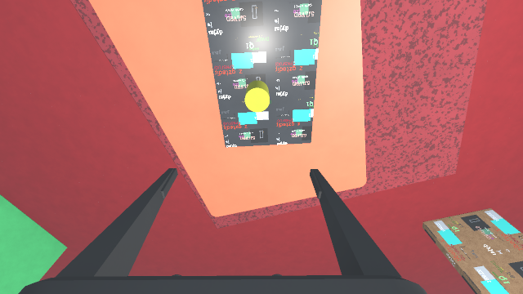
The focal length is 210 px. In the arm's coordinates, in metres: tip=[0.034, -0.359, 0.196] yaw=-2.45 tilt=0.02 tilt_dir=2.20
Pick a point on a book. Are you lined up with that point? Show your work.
Book: pixel (269, 58)
Spot straight below the gripper: (251, 100)
Gap right in the image ≈ 0.027 m
Gap up in the image ≈ 0.052 m
Image right, in the arm's axes = (cos(yaw), sin(yaw)) = (cos(-2.45), sin(-2.45)) = (-0.770, -0.638)
Image up, in the arm's axes = (-sin(yaw), cos(yaw)) = (0.638, -0.770)
Move = gap right * image right + gap up * image up = 0.027 * (-0.770, -0.638) + 0.052 * (0.638, -0.770) = (0.012, -0.057) m
Target = tip + move = (0.034, -0.359) + (0.012, -0.057) = (0.046, -0.416) m
Length of the move = sqrt(0.012^2 + (-0.057)^2) = 0.058 m
Lined up (within 0.02 m)? 0.058 >= 0.02, so no
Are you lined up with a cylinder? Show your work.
Cylinder: pixel (257, 96)
Spot straight below the gripper: (251, 100)
Gap right in the image ≈ 0.009 m
Gap up in the image ≈ 0.006 m
Image right, in the arm's axes = (cos(yaw), sin(yaw)) = (cos(-2.45), sin(-2.45)) = (-0.770, -0.638)
Image up, in the arm's axes = (-sin(yaw), cos(yaw)) = (0.638, -0.770)
Move = gap right * image right + gap up * image up = 0.009 * (-0.770, -0.638) + 0.006 * (0.638, -0.770) = (-0.003, -0.010) m
Target = tip + move = (0.034, -0.359) + (-0.003, -0.010) = (0.031, -0.369) m
Length of the move = sqrt((-0.003)^2 + (-0.010)^2) = 0.010 m
Lined up (within 0.02 m)? 0.010 < 0.02, so yes
